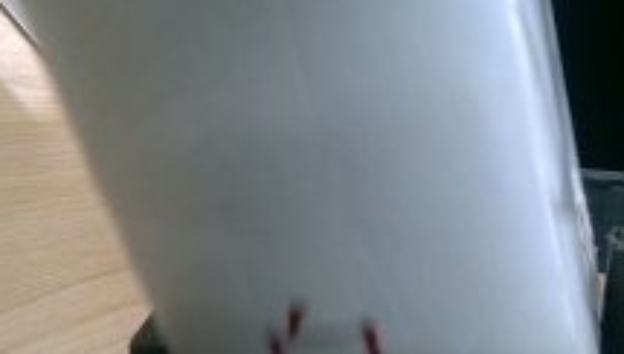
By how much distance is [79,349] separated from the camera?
7.43 inches

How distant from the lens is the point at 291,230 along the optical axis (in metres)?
0.064

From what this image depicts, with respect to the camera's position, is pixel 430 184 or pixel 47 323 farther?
pixel 47 323

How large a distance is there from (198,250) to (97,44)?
0.075 feet

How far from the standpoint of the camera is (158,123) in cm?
6.6

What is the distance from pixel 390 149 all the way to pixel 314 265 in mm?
14

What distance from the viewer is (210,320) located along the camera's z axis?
0.232 ft

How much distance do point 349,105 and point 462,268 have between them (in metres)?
0.020

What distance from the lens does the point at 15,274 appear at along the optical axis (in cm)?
19.8

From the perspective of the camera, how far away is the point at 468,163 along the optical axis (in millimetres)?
63

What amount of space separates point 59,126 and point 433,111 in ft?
0.736

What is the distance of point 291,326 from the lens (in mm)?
67

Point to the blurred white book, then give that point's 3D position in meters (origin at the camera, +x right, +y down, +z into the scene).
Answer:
(341, 184), at (0.003, 0.001, 0.063)

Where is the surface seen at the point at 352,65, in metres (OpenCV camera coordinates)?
(0.004, -0.010, 0.061)

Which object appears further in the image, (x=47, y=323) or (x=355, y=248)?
(x=47, y=323)

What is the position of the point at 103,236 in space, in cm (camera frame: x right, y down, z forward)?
(-7.2, 2.1, 22.6)

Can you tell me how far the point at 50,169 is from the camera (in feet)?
0.778
